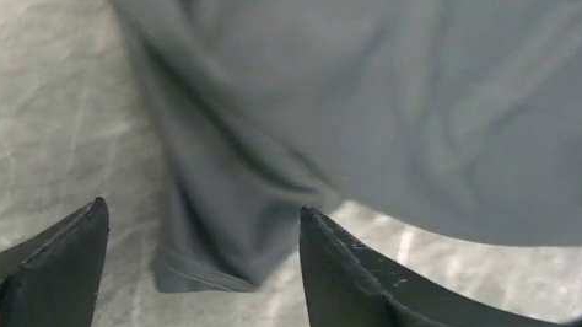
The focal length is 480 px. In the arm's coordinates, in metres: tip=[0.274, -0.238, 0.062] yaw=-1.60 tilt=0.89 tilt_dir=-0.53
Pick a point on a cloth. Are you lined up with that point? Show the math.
Cloth: pixel (393, 44)
Going straight down, the gripper lands at: (144, 187)
Error right in the picture ≈ 0.131 m
Error up in the picture ≈ 0.063 m
Picture right, in the arm's axes = (cos(yaw), sin(yaw)) = (cos(-1.60), sin(-1.60)) = (-0.029, -1.000)
Picture up, in the arm's axes = (-sin(yaw), cos(yaw)) = (1.000, -0.029)
Move = error right × picture right + error up × picture up = 0.131 × (-0.029, -1.000) + 0.063 × (1.000, -0.029) = (0.059, -0.133) m
Goal = tip + move = (0.274, -0.238) + (0.059, -0.133) = (0.333, -0.371) m
Length of the move = √(0.059² + (-0.133)²) = 0.145 m
Lined up (within 0.02 m)? 0.145 ≥ 0.02, so no
